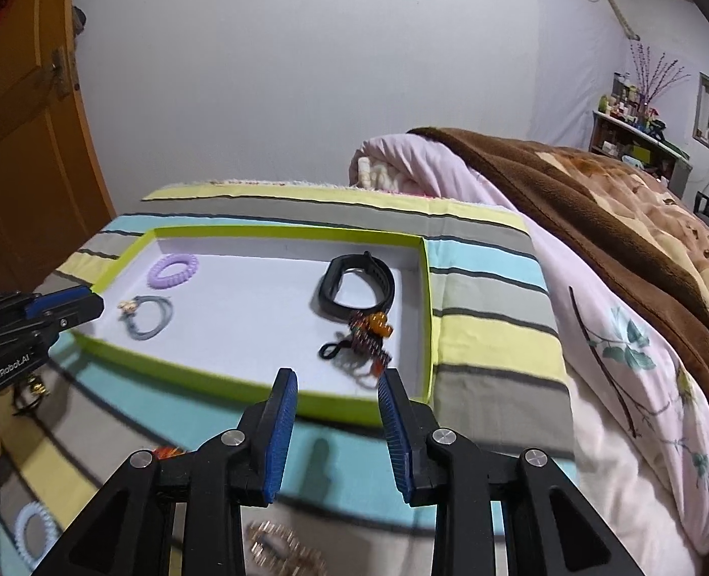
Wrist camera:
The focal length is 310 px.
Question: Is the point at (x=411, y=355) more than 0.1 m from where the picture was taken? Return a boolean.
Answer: True

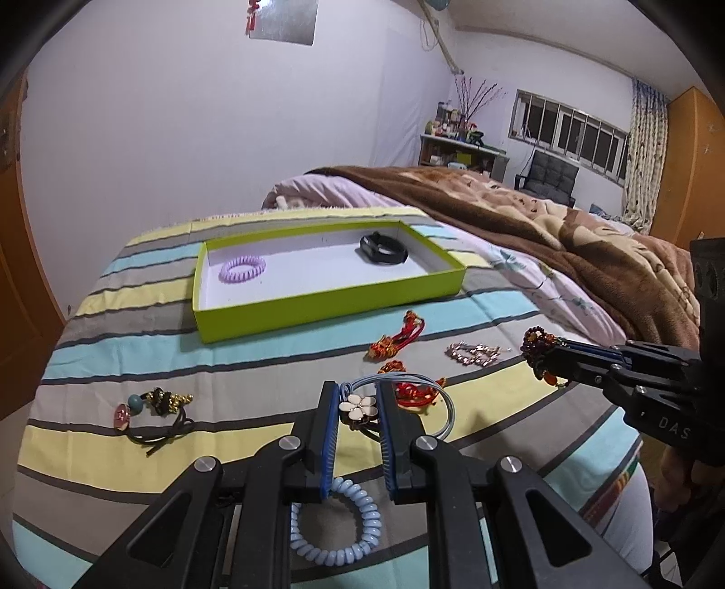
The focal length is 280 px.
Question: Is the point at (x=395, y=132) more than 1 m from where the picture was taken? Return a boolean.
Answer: True

